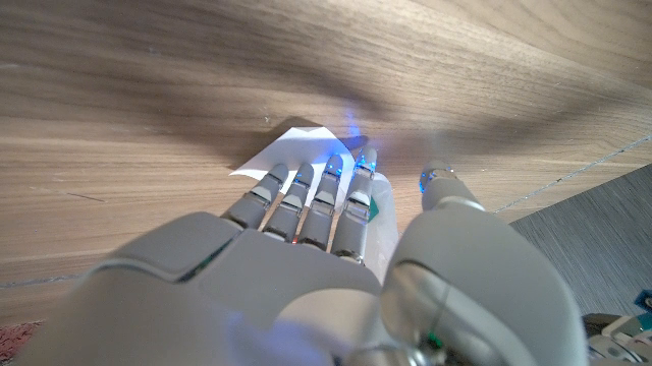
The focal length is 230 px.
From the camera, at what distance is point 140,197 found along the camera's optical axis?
14.3 centimetres

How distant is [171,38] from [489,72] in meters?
0.144

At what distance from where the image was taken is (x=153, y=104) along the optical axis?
0.316 ft

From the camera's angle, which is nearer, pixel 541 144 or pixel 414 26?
pixel 414 26

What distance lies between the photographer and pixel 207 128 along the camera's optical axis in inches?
4.39

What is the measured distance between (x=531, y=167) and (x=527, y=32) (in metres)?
0.162

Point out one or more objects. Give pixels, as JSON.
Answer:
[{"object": "block", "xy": [374, 207]}]

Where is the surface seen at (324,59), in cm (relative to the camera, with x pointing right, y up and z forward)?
(-0.3, 5.1, 9.5)

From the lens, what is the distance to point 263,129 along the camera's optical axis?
11.9cm

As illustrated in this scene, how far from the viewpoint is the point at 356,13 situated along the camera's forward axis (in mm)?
84

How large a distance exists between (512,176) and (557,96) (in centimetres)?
10.3

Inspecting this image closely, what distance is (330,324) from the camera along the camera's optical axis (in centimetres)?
5.3

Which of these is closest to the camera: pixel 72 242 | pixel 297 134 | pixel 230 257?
pixel 230 257

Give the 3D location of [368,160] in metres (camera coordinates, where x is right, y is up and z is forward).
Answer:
(0.022, 0.017, 0.133)

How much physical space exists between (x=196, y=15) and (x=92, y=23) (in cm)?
3.1

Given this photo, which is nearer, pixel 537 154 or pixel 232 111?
pixel 232 111

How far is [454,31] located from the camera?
0.316 feet

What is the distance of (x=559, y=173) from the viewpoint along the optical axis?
24.7cm
